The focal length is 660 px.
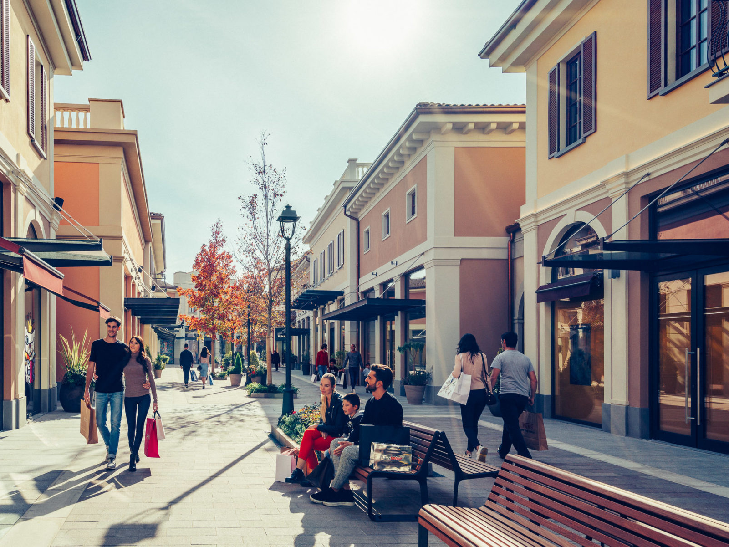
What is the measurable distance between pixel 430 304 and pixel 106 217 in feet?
31.1

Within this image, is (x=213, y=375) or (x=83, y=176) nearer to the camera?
(x=83, y=176)

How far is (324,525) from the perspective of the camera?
5.46 m

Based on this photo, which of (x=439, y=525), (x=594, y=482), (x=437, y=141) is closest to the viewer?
(x=594, y=482)

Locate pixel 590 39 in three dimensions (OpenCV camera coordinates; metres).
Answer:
(4.19, -4.33, 12.34)

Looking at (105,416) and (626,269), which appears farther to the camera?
(626,269)

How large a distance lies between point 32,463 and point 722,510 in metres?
7.47

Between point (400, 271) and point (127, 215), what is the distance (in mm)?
9380

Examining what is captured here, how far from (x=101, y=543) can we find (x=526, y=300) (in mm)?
11597

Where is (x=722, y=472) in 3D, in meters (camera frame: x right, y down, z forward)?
(4.22, 2.34, 7.87)

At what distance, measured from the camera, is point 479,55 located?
15.6 meters

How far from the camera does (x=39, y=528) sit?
5.12 m

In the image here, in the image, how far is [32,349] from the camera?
13.0 metres

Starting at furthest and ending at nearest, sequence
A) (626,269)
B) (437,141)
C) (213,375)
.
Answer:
(213,375)
(437,141)
(626,269)

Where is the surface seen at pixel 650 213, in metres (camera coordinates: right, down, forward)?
(4.73, -0.99, 11.01)

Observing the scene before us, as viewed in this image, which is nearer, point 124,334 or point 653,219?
point 653,219

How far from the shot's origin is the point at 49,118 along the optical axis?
47.6 ft

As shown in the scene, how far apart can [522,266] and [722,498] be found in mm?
11036

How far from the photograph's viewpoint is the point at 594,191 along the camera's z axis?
478 inches

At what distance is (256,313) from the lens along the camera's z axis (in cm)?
3533

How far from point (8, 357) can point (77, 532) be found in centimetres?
688

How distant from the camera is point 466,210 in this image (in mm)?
17841

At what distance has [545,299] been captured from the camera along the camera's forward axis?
43.8ft
